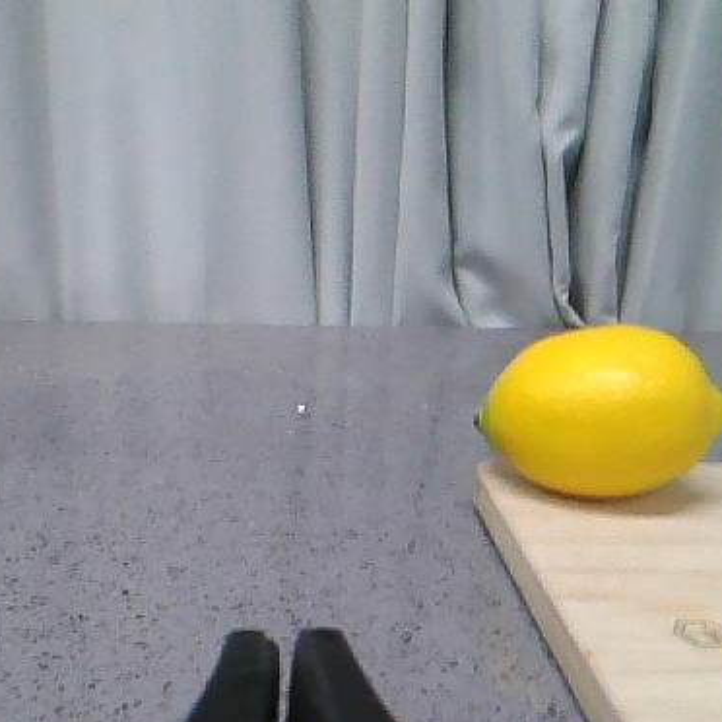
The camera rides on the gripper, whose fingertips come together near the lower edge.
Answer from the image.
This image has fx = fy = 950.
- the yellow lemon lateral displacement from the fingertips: 11.9 centimetres to the right
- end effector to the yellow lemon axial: 23.2 centimetres
